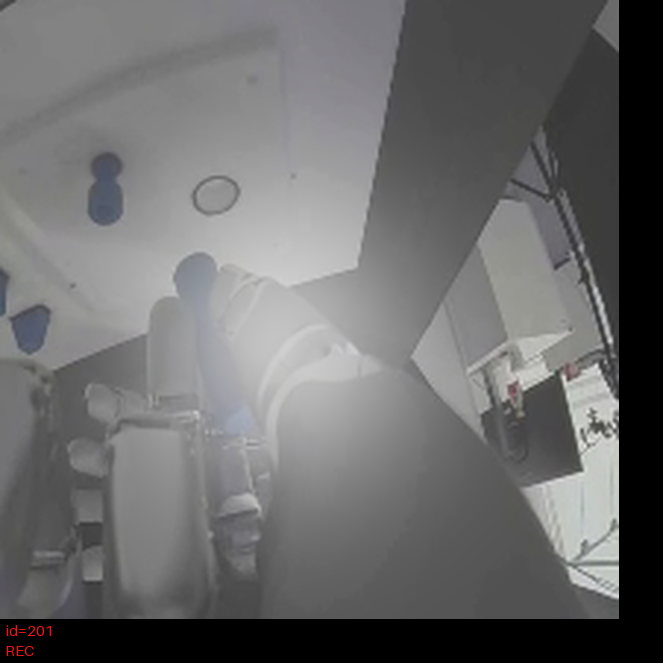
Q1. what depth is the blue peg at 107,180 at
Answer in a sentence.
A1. In camera coordinates, the blue peg at 107,180 has a depth of 0.140 m.

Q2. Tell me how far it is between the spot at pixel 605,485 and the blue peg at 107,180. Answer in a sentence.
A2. The actual distance between the spot at pixel 605,485 and the blue peg at 107,180 is close to 3.876 m.

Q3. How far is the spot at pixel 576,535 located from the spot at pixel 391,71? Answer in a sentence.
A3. The distance of the spot at pixel 576,535 from the spot at pixel 391,71 is about 3.973 m.

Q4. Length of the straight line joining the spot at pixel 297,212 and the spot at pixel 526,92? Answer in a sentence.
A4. From the spot at pixel 297,212 to the spot at pixel 526,92 it is 0.134 m.

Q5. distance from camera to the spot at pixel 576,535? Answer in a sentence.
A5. The spot at pixel 576,535 sits 2.860 m from the camera.

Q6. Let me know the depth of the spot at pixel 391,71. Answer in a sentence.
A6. The range from the camera to the spot at pixel 391,71 is 0.162 m.

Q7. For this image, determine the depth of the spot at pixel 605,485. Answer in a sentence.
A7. Seen from the camera, the spot at pixel 605,485 lies at a depth of 2.715 m.

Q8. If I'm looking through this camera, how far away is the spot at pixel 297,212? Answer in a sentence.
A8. Measured from the camera, the spot at pixel 297,212 is 0.220 m away.

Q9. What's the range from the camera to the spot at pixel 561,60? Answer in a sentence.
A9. From the viewpoint of this photo, the spot at pixel 561,60 is 0.170 m away.

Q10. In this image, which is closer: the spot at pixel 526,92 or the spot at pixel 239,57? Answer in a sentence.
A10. When the spot at pixel 526,92 and the spot at pixel 239,57 are compared by distance to the camera, the closer is the spot at pixel 239,57.

